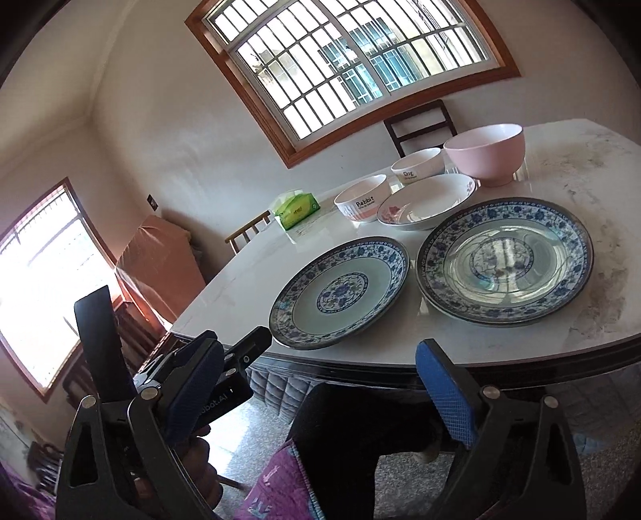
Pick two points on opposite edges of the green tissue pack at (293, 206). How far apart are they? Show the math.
Actual size ≈ 13.3 cm
Edges: (276, 218), (311, 194)
Apparent size = √((311 − 276)² + (218 − 194)²) = 42 px
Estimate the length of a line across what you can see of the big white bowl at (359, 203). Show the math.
Actual size ≈ 10.2 cm
Edges: (342, 214), (390, 187)
Apparent size = √((390 − 342)² + (214 − 187)²) = 55 px
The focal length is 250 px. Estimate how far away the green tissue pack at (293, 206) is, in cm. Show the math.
Depth = focal length × actual size / apparent size = 250 × 13.3 / 42 = 79.2 cm
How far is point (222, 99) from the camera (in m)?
1.313
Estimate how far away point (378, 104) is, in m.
1.140
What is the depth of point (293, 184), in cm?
159.2
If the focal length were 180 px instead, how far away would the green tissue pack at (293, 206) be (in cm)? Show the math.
Depth = focal length × actual size / apparent size = 180 × 13.3 / 42 = 57.0 cm
